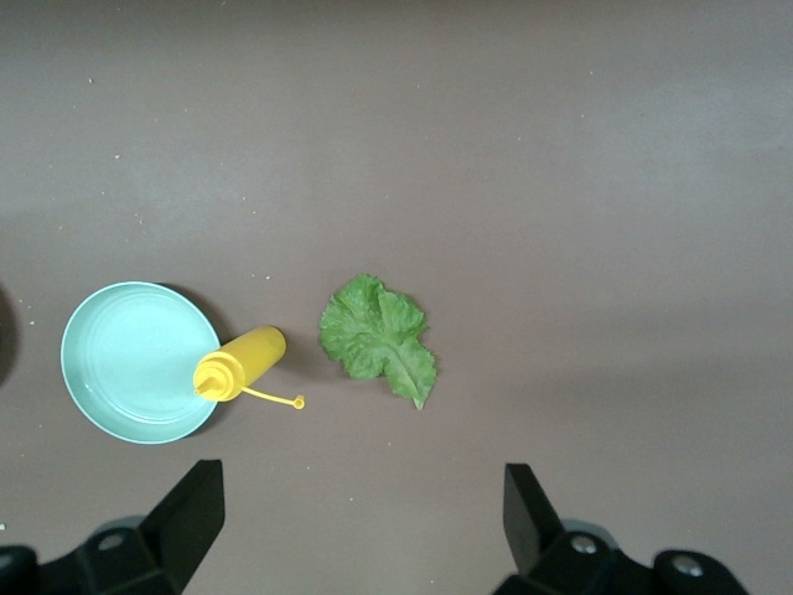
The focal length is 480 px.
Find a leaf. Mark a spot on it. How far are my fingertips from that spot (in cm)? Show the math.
Where the fingertips would meet: at (368, 474), depth ≈ 16.4 cm
Leaf: at (377, 337), depth ≈ 55.6 cm
Ahead = object depth - fingertip depth = 55.6 - 16.4 = 39.2 cm
Right of the fingertips ≈ -1.5 cm
Down from the fingertips ≈ -1.6 cm
Total distance = √(ahead² + right² + down²) = √(39.2² + (-1.5)² + (-1.6)²) = 39.3 cm
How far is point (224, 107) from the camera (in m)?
0.541
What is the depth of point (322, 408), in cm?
58.5
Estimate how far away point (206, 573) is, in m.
0.626
